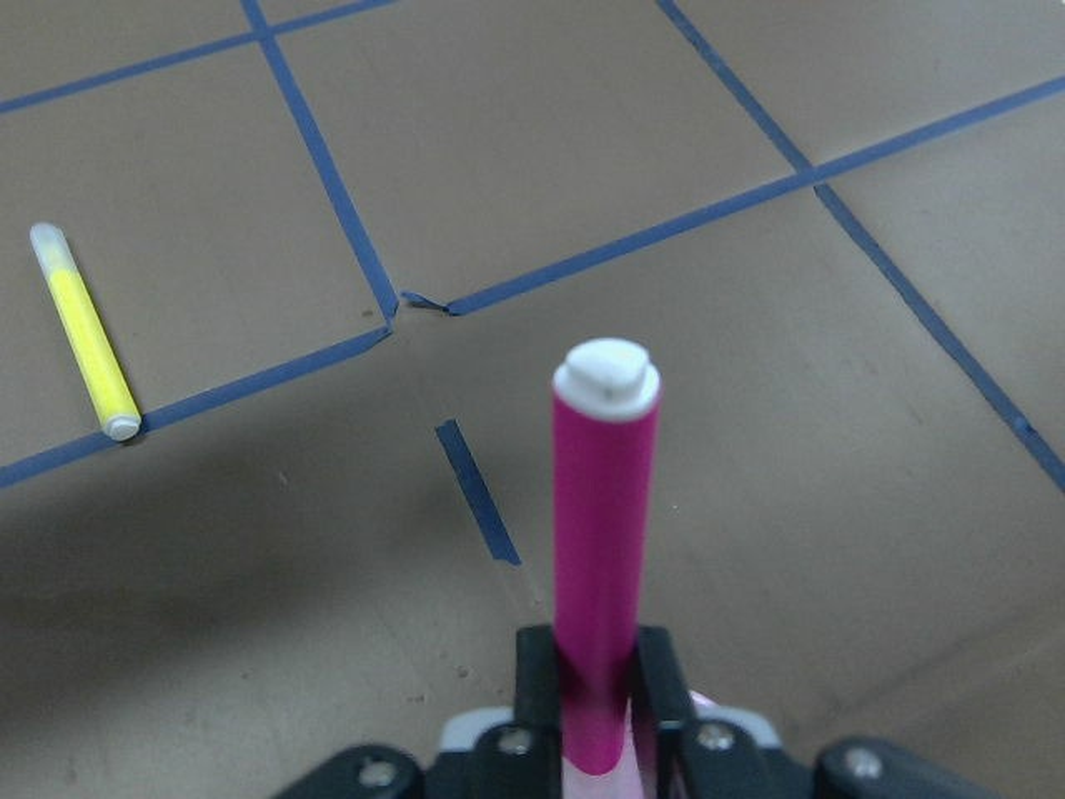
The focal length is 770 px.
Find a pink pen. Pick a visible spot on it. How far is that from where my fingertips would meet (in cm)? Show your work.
Where the fingertips would meet: at (593, 684), depth ~ 16.0 cm
Pink pen: at (608, 383), depth ~ 10.8 cm
Ahead = object depth - fingertip depth = 10.8 - 16.0 = -5.2 cm
Right of the fingertips ~ -0.1 cm
Down from the fingertips ~ -6.2 cm
Total distance = sqrt(ahead**2 + right**2 + down**2) = sqrt((-5.2)**2 + (-0.1)**2 + (-6.2)**2) = 8.1 cm
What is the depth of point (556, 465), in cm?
12.1
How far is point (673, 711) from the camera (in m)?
0.124
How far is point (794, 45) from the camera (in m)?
0.476
